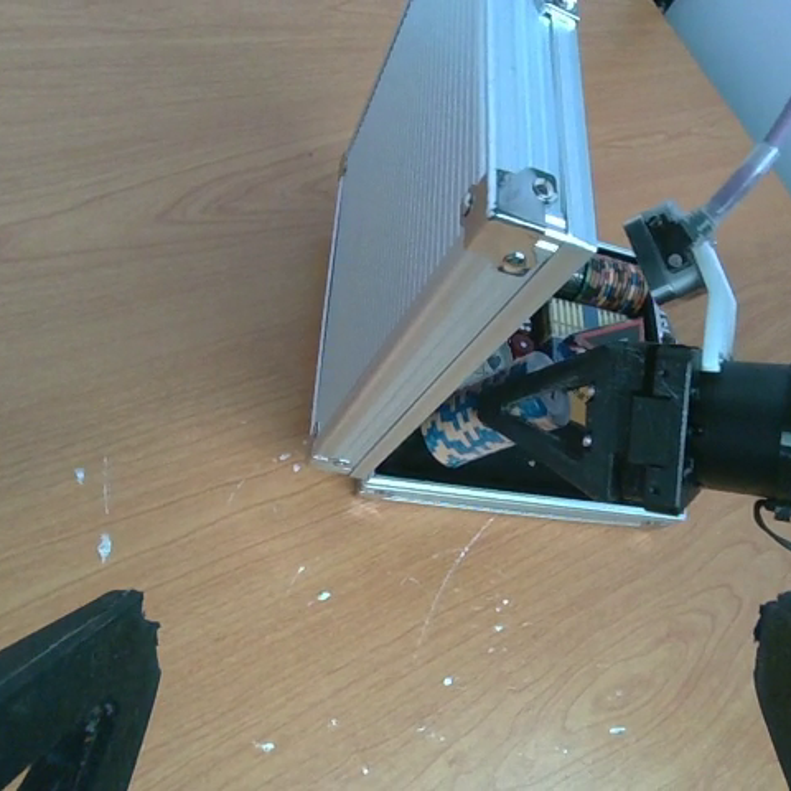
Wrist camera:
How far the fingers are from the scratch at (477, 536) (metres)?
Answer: about 0.290 m
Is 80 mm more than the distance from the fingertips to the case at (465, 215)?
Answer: no
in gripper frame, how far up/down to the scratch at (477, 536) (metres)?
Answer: 0.162 m down
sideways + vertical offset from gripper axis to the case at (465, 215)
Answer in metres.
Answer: 0.002 m right / 0.044 m up
